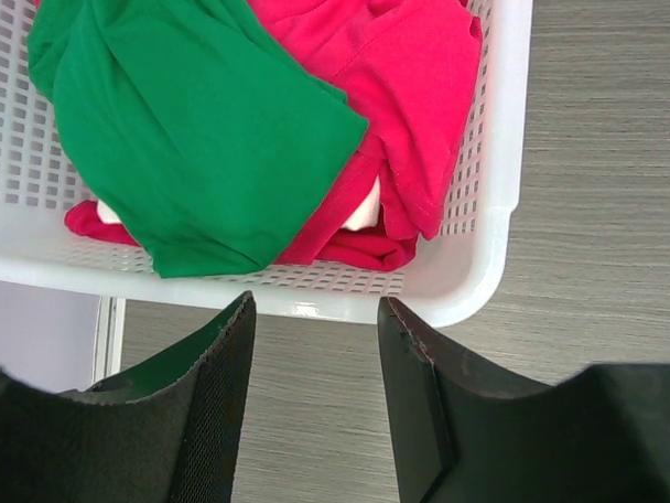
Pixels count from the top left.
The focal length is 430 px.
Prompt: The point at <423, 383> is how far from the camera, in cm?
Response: 8.5cm

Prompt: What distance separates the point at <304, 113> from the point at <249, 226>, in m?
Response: 0.074m

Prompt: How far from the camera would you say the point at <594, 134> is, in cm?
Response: 30.1cm

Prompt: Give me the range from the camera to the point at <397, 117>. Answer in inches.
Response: 9.5in

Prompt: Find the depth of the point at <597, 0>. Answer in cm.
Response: 30.3cm

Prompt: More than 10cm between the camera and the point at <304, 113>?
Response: yes

